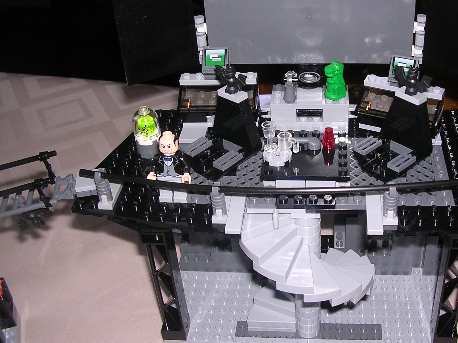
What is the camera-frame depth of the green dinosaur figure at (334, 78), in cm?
38.9
